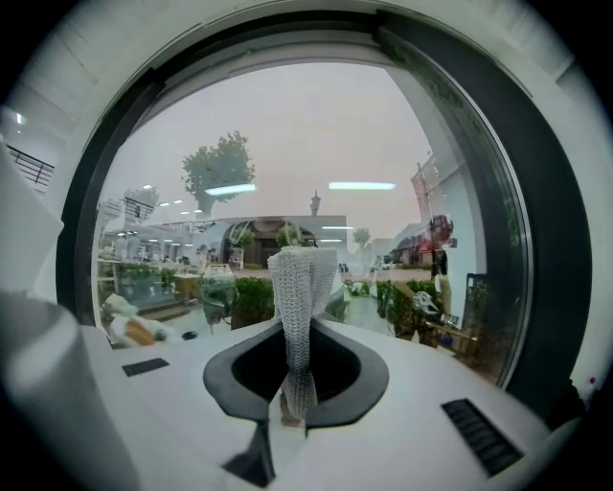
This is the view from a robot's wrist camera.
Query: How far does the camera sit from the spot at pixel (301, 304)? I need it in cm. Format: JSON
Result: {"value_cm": 23.9}
